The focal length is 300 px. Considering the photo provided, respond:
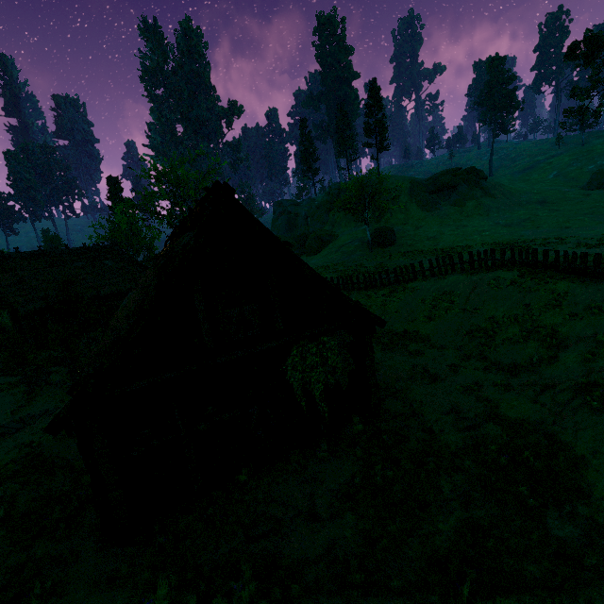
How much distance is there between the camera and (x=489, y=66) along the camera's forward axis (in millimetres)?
65188

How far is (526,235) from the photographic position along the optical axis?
109 feet

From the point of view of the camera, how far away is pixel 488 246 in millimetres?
32781

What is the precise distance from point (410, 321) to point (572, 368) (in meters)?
8.92

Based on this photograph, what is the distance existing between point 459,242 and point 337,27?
68.7m

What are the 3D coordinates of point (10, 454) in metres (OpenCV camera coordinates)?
(-10.51, 5.50, 10.91)

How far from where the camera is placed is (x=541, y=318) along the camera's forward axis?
12914 millimetres

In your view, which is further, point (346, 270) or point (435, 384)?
point (346, 270)

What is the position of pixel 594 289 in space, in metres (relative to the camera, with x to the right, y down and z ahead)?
(11.97, -0.52, 12.38)

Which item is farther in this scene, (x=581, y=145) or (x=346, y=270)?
(x=581, y=145)

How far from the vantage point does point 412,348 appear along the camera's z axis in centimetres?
1582

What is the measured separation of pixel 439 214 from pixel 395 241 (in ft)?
35.1

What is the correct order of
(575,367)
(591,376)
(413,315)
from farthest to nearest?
(413,315), (575,367), (591,376)

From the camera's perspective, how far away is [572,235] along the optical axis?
1181 inches

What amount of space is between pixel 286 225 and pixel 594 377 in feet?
196

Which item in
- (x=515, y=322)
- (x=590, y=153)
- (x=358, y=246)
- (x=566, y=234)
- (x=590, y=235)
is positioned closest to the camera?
(x=515, y=322)

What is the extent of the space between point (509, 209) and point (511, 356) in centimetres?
4056

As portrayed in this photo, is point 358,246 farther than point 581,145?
No

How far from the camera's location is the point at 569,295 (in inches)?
501

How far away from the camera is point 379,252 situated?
38.9 metres

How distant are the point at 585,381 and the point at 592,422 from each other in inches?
62.5

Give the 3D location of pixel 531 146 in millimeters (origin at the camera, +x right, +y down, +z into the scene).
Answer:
(60447, -40836, 79438)

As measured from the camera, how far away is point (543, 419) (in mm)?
8953
